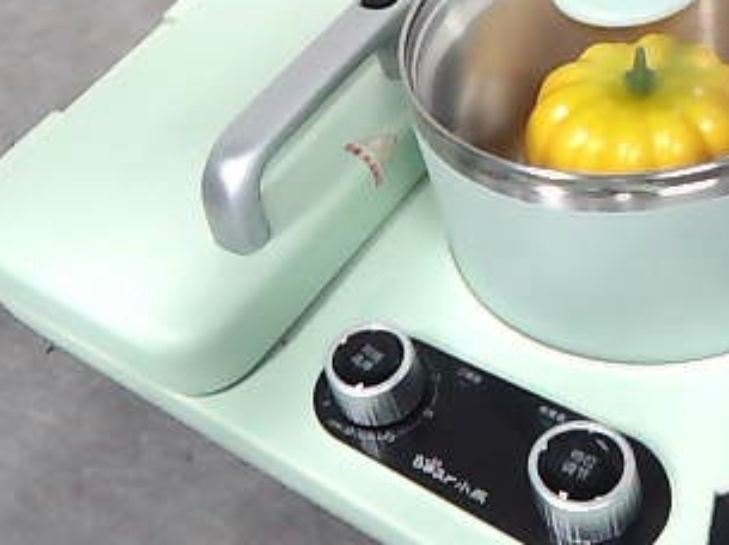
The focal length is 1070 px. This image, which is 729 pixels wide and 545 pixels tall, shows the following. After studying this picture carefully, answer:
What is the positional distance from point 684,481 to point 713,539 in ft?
0.77

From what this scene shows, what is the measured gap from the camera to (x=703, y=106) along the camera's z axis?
14.42 inches

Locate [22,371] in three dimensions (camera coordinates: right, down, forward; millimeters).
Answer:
(-169, 49, 526)

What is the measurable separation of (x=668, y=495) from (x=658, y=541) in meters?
0.01

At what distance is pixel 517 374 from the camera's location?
15.31 inches

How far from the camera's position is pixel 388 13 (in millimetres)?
428

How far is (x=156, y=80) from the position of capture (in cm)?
50.4

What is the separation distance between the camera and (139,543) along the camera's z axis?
1.463 ft

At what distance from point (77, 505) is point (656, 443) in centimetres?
24.9

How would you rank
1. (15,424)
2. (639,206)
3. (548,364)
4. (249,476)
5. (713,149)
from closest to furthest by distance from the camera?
(639,206)
(713,149)
(548,364)
(249,476)
(15,424)

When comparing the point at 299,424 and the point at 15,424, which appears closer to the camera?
the point at 299,424

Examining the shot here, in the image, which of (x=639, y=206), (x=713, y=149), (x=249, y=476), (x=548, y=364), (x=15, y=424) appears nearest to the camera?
(x=639, y=206)

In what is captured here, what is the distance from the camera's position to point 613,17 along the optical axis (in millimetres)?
338

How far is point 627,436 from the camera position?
361 mm

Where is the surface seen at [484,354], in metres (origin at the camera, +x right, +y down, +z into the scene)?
(0.044, 0.030, 0.398)

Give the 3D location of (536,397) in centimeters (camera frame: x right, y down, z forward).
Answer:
(6.0, 4.4, 38.0)

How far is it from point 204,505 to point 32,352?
0.14 metres

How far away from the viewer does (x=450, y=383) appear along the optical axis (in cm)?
39.3

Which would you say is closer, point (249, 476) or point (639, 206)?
point (639, 206)

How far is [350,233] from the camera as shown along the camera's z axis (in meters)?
0.44

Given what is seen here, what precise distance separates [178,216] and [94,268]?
4.0 centimetres

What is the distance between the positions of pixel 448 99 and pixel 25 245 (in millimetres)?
193

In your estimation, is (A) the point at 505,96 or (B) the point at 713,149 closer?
(B) the point at 713,149
